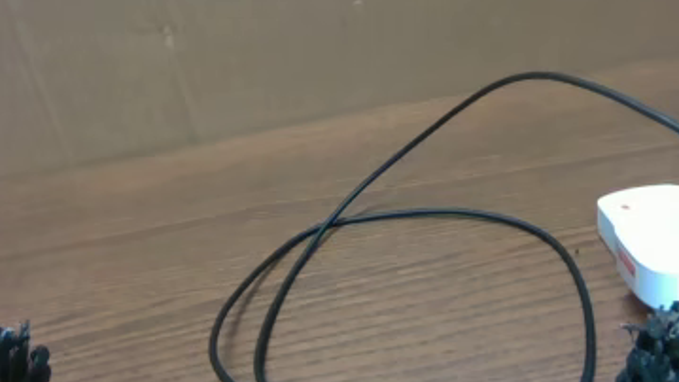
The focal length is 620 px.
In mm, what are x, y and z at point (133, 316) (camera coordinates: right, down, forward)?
(-140, 84, 422)

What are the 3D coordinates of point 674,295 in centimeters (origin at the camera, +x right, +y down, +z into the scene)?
(15.8, 4.9, 29.6)

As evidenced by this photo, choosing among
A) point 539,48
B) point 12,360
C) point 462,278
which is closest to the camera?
point 12,360

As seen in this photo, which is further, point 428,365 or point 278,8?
point 278,8

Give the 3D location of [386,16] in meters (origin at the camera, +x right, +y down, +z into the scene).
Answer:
(0.047, -0.173, 0.595)

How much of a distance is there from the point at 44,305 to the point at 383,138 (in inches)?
12.30

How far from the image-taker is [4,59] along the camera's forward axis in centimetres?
61.2

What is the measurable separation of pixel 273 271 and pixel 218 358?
3.28 inches

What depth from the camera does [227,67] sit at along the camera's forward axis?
618mm

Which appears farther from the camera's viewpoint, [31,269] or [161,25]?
[161,25]

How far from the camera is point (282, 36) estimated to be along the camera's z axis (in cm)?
60.3

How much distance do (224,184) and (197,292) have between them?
152 millimetres

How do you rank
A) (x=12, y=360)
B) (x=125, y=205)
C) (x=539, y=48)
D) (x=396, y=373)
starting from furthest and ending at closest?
(x=539, y=48) > (x=125, y=205) > (x=396, y=373) > (x=12, y=360)

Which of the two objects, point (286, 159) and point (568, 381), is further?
point (286, 159)

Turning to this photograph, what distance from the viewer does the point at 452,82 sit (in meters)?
0.63

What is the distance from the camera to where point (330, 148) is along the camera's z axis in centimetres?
58.0

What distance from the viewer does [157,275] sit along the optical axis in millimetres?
458

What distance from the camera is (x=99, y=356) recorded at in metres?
0.40

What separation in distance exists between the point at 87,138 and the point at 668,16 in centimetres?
61.4

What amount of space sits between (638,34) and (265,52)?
376 millimetres

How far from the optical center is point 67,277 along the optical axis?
1.575 feet

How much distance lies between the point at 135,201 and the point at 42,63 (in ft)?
0.61

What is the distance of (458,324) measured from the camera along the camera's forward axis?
1.174 ft
